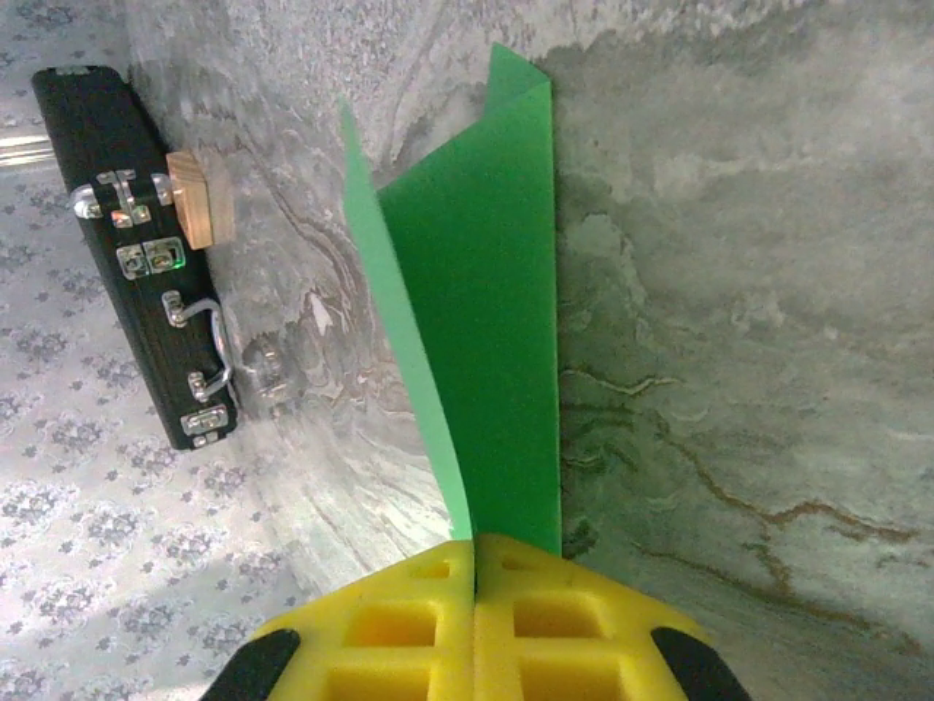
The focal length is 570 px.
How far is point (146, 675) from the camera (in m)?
0.639
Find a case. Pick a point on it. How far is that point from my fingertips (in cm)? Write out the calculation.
Where the fingertips would meet: pixel (475, 567), depth ≈ 9.3 cm
Case: pixel (110, 249), depth ≈ 38.2 cm
Forward = object depth - fingertip depth = 38.2 - 9.3 = 28.9 cm
Right of the fingertips ≈ -24.4 cm
Down from the fingertips ≈ -10.5 cm
Total distance = sqrt(forward^2 + right^2 + down^2) = sqrt(28.9^2 + (-24.4)^2 + (-10.5)^2) = 39.3 cm
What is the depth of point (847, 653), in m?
0.080
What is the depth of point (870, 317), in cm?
6.3
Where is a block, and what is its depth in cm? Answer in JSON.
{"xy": [197, 197], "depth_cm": 35.3}
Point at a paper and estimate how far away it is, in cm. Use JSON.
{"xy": [489, 292], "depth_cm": 10.9}
